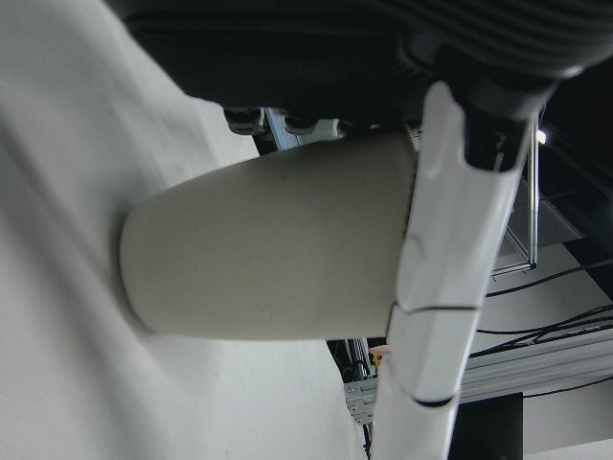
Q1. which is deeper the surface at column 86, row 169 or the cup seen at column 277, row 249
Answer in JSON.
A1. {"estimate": "surface at column 86, row 169"}

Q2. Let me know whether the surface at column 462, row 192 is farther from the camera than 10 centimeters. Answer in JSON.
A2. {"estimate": false}

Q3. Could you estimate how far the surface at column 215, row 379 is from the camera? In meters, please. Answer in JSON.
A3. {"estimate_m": 0.221}

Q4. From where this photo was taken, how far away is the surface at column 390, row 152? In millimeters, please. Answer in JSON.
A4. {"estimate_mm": 121}

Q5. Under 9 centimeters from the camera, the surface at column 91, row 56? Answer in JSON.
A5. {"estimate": false}

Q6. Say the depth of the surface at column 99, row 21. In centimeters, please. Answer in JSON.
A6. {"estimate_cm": 19.1}

